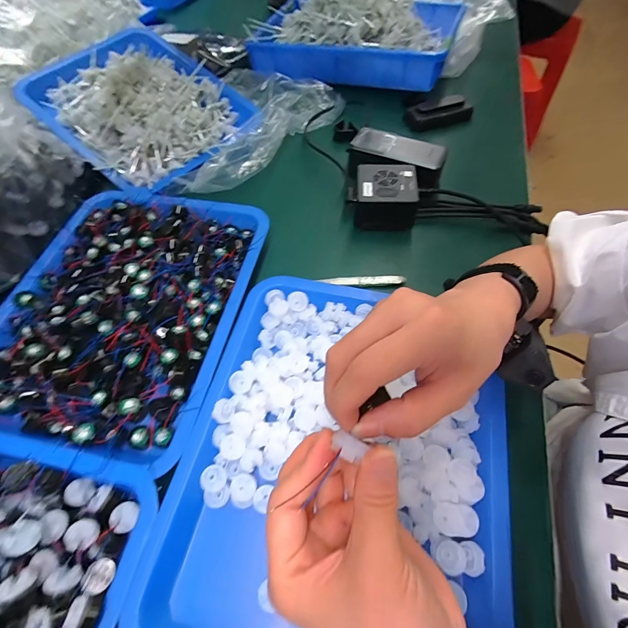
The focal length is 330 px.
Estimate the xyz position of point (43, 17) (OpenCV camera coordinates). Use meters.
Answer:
(-0.466, -0.511, 0.577)

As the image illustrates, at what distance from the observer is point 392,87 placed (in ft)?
1.99

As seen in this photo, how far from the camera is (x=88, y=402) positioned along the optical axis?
31.4 centimetres

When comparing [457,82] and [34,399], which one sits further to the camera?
[457,82]

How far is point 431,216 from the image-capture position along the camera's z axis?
447 mm

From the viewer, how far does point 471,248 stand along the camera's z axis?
461 millimetres

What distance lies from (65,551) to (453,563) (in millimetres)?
286

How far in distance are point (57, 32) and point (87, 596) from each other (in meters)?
0.84

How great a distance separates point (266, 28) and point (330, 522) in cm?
80.1

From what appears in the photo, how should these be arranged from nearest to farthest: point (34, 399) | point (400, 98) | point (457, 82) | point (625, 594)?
point (625, 594) → point (34, 399) → point (400, 98) → point (457, 82)

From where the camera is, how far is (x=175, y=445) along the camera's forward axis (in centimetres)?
29.0

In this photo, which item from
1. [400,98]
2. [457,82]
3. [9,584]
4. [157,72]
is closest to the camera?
[9,584]

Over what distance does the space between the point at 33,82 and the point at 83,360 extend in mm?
506

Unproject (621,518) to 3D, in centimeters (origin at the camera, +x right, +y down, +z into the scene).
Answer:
(20.2, 13.5, 22.0)

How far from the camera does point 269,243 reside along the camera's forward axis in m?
0.62

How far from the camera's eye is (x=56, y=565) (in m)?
0.24

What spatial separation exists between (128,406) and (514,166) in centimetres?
85.5

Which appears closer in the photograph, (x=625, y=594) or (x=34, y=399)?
(x=625, y=594)

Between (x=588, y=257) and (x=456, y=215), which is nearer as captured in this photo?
(x=588, y=257)

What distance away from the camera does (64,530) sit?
255 mm

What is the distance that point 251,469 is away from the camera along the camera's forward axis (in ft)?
0.95

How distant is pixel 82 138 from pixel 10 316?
0.956ft

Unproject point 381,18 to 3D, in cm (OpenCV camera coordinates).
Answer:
(11.9, -51.7, 58.6)
